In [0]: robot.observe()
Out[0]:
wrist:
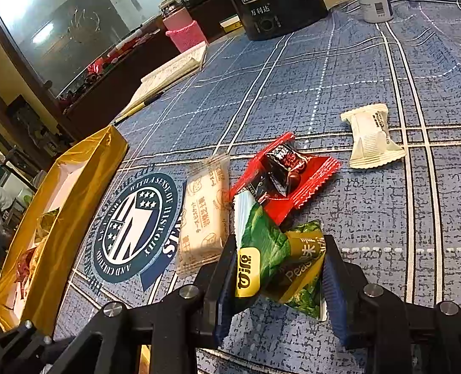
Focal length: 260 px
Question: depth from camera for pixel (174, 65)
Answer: 55.3 centimetres.

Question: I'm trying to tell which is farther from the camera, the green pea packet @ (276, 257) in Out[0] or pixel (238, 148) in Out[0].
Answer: Pixel (238, 148) in Out[0].

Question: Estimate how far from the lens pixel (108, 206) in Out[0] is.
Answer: 28.2 centimetres.

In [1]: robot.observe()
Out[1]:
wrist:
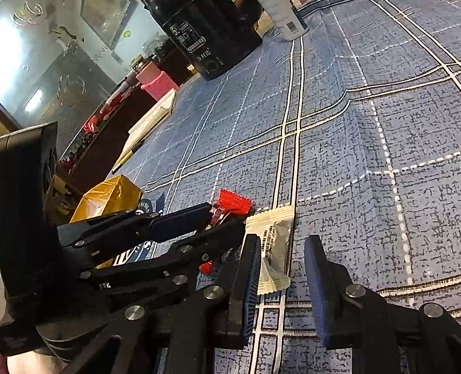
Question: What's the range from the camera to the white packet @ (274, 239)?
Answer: 15.2 centimetres.

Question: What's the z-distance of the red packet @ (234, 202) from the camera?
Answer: 18.8 centimetres.

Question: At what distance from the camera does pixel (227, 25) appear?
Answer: 42.5 centimetres.

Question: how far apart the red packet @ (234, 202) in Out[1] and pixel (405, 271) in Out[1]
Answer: 12.3 centimetres.

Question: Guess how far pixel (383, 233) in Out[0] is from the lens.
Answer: 11.5 centimetres.

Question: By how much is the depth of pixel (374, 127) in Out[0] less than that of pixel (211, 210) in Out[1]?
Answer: 6.6 centimetres.

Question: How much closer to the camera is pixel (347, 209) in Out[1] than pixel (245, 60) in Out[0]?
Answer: 22.3 centimetres.

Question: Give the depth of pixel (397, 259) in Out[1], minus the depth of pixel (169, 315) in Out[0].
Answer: 2.9 centimetres.

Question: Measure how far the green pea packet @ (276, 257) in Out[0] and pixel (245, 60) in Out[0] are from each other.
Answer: 34.1 centimetres.

